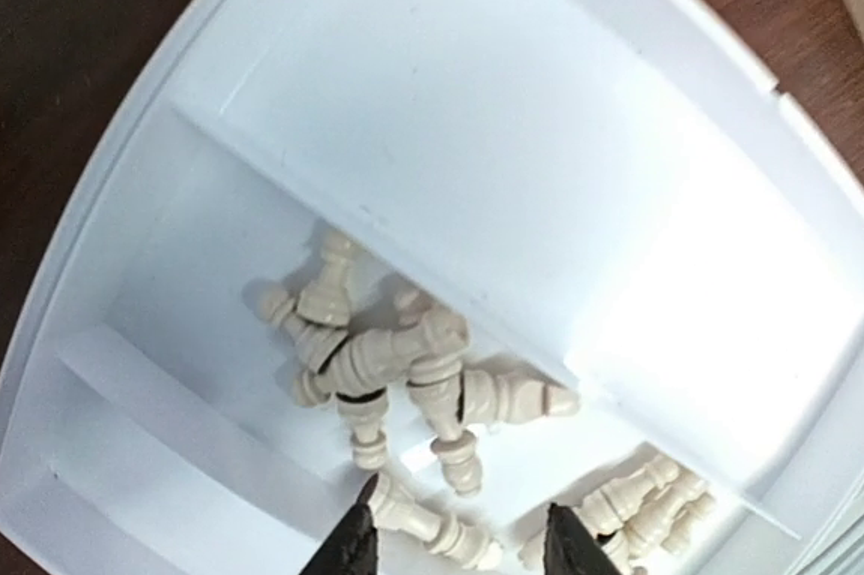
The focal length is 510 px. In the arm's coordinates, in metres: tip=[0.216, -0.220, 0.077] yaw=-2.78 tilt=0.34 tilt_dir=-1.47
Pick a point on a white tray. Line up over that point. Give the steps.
White tray: at (465, 78)
Going straight down, the gripper lands at: (445, 427)
Offset right in the picture ≈ 0.006 m
Offset up in the picture ≈ 0.105 m
Picture right, in the arm's axes = (cos(yaw), sin(yaw)) = (cos(-2.78), sin(-2.78)) = (-0.935, -0.354)
Picture up, in the arm's axes = (-sin(yaw), cos(yaw)) = (0.354, -0.935)
Move = offset right × picture right + offset up × picture up = 0.006 × (-0.935, -0.354) + 0.105 × (0.354, -0.935) = (0.032, -0.100) m
New position = tip + move = (0.216, -0.220) + (0.032, -0.100) = (0.248, -0.320) m
Length of the move = √(0.032² + (-0.100)²) = 0.105 m
Already lined up (within 0.02 m)? 0.105 ≥ 0.02, so no
